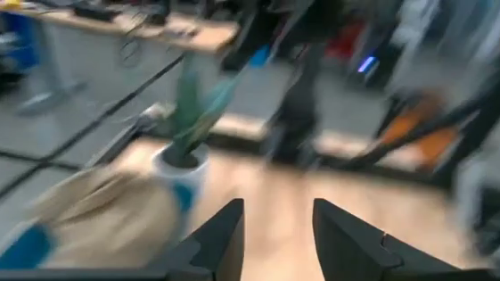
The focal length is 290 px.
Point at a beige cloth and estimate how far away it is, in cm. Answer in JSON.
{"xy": [107, 212], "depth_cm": 38.0}
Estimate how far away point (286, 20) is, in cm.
31.7
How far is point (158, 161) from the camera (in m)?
0.505
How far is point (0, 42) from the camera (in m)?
2.856
